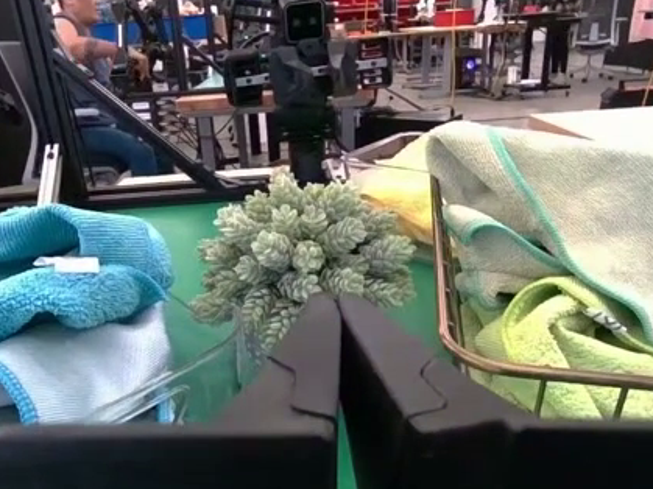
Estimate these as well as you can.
Depth check: is the spot at pixel (569, 265) in front of the spot at pixel (35, 341) from the camera's point of view? Return a boolean.
False
Which is farther away in this picture, the spot at pixel (490, 179) or the spot at pixel (204, 125)?
spot at pixel (204, 125)
How far away from the viewer does the spot at pixel (511, 16) sit in inches? Round it. Just the number.
203
What's the depth of the spot at pixel (458, 357) in this frame in inches? Round it. Just the number.
7
Give an estimate of the distance between the spot at pixel (458, 357) and the spot at pixel (17, 352). Measure in inches. Round it. Just the number.
7
